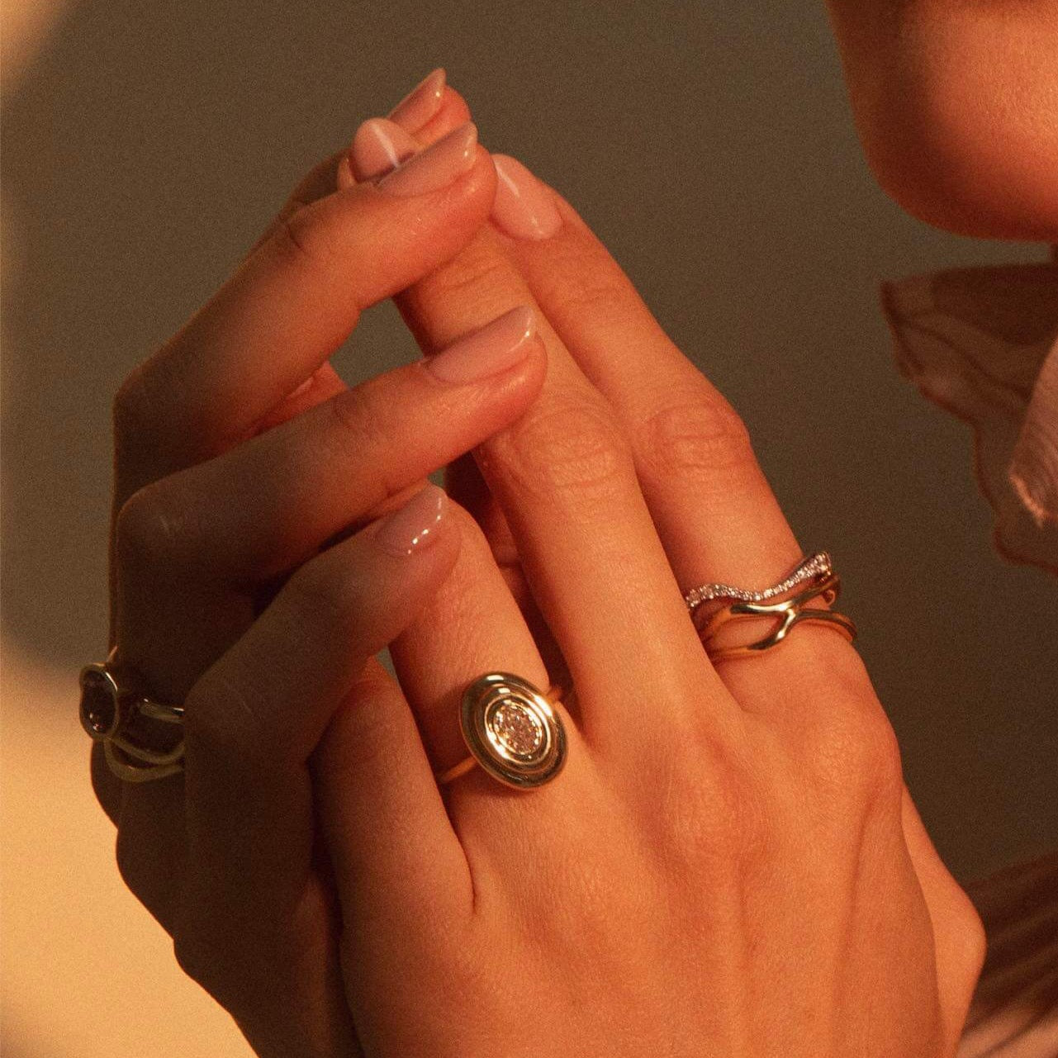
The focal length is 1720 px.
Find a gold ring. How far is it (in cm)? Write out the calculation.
Position in the image: (781, 616)
Opposite edges: (700, 637), (840, 590)
Size in the image = sqrt((840 - 700)**2 + (637 - 590)**2) = 148 px
True size ~ 1.9 cm
Distance = focal length * true size / size in the image = 1720 * 1.9 / 148 = 22.1 cm
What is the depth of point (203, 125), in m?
0.272
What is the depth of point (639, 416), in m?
0.229
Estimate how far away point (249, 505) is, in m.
0.206
